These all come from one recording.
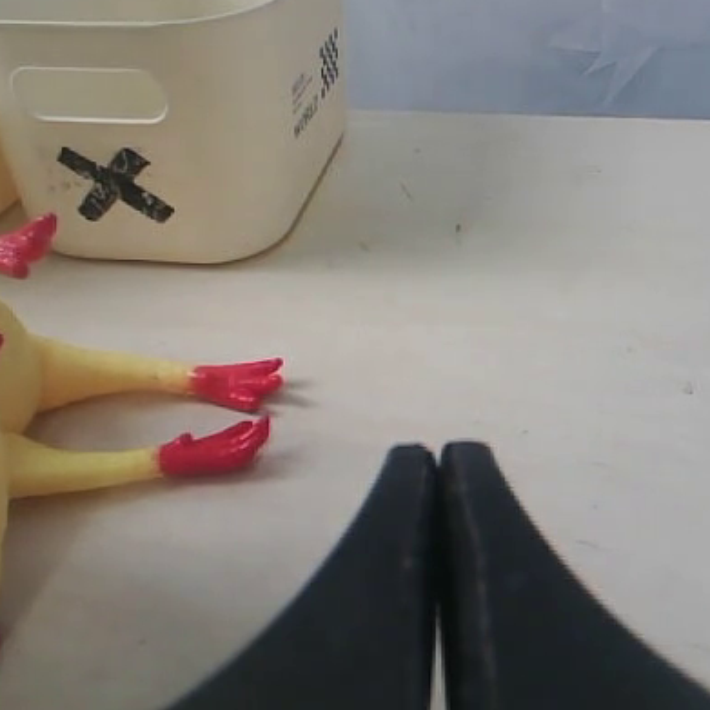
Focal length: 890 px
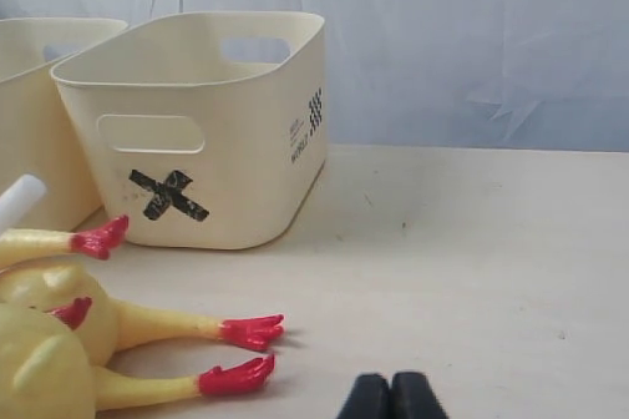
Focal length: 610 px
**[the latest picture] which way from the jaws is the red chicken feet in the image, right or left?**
Left.

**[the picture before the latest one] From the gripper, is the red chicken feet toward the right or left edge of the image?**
Left.

